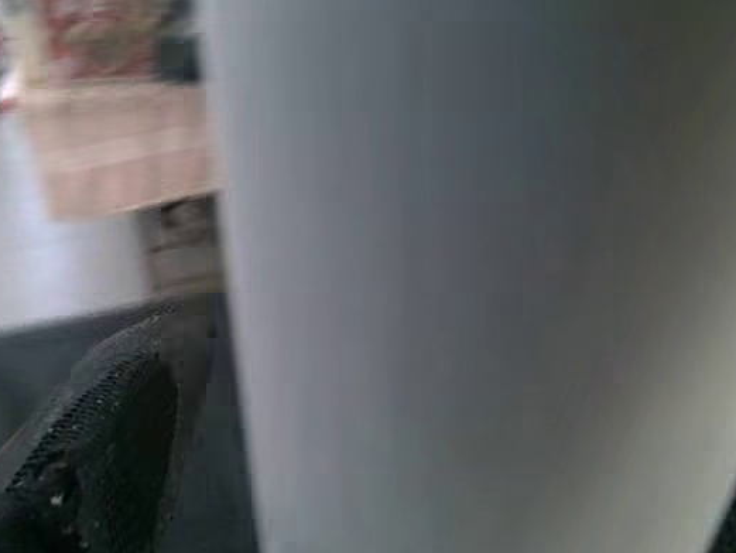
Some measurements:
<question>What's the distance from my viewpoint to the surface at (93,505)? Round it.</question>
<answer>The surface at (93,505) sits about 6 centimeters away.</answer>
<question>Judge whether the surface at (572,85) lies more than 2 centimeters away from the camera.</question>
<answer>yes</answer>
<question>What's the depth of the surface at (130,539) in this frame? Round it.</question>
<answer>The surface at (130,539) sits about 7 centimeters away.</answer>
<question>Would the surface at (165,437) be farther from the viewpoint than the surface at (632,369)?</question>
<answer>yes</answer>
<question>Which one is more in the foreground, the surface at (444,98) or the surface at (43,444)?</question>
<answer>The surface at (444,98), I think.</answer>
